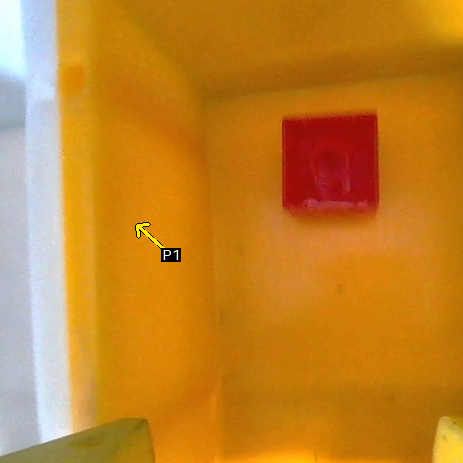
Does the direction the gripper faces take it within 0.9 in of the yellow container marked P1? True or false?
false
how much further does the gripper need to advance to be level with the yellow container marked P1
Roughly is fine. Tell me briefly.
Looks like 2 in.
